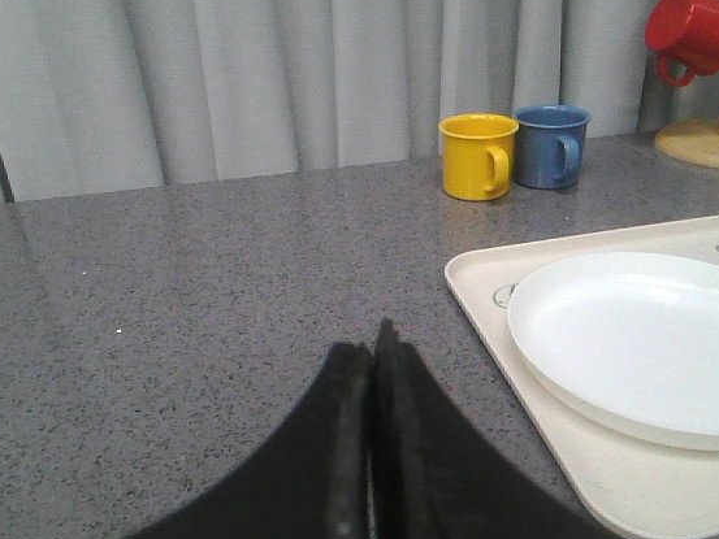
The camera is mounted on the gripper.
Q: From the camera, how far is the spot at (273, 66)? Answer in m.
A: about 0.672m
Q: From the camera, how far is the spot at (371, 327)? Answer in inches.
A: about 17.6in
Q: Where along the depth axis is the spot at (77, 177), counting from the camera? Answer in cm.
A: about 68.9cm
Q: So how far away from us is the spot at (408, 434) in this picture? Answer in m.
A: about 0.086m
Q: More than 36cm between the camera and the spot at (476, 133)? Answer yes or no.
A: yes
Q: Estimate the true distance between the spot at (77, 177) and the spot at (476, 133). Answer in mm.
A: about 426mm
